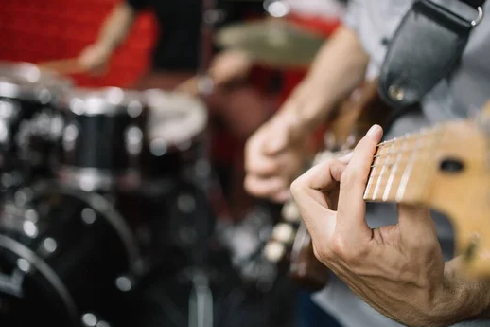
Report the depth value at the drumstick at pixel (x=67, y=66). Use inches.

Maybe 108.8 in.

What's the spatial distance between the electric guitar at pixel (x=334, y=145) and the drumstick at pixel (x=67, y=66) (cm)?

I'd say 155.4 cm.

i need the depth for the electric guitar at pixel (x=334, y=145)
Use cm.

That's 141.4 cm.

